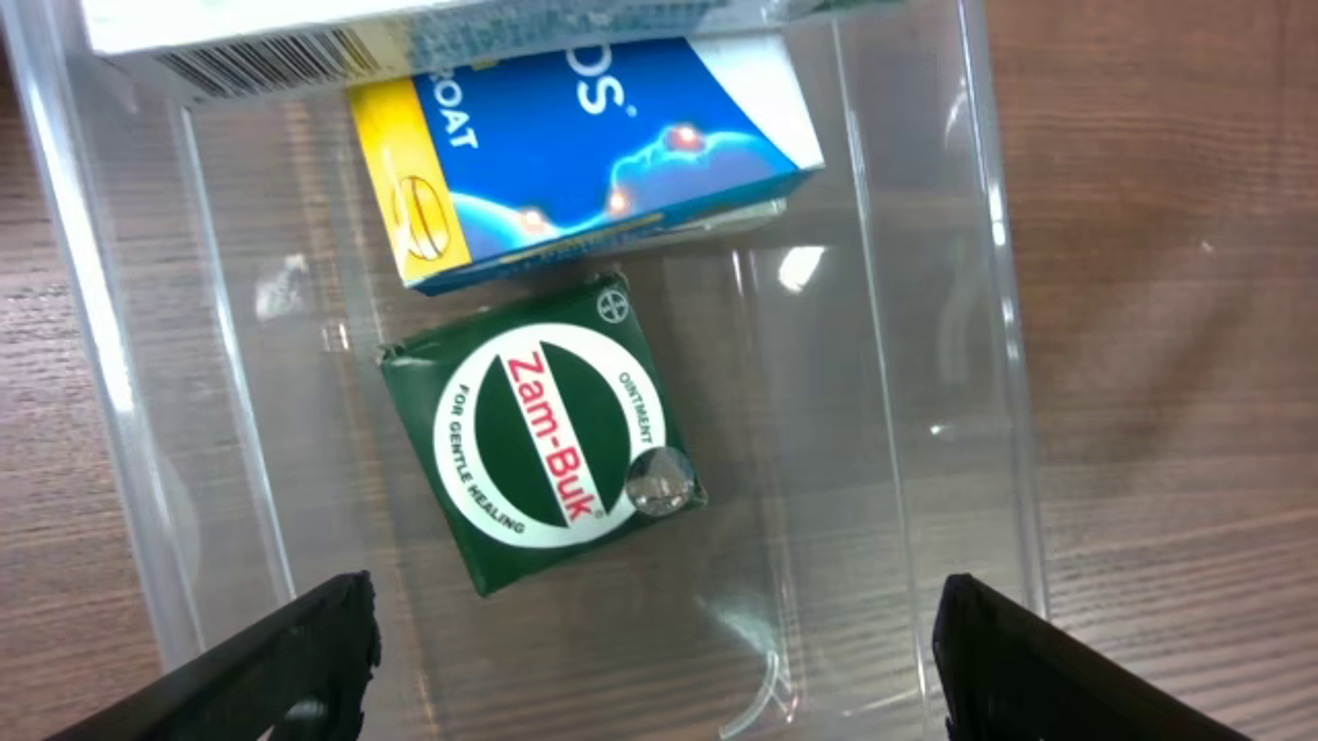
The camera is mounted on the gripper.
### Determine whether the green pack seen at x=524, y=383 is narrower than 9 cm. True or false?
True.

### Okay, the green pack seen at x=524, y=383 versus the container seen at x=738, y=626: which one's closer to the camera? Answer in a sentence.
The green pack sits closer.

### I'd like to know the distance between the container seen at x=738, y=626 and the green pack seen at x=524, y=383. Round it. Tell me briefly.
Just about 11 cm.

